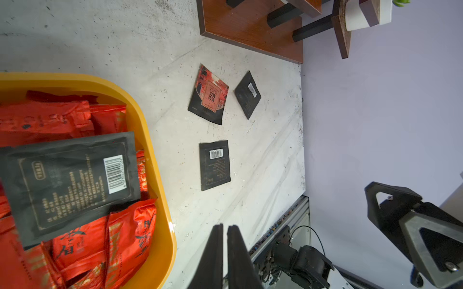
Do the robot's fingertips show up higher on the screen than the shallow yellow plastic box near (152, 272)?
yes
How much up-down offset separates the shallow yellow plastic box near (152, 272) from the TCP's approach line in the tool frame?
down by 15.2 cm
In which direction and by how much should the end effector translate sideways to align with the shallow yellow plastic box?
left by 10.0 cm
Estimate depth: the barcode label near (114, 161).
16.3 cm
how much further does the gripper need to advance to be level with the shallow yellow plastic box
5.6 cm
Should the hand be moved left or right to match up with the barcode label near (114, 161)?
left
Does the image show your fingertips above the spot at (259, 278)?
yes
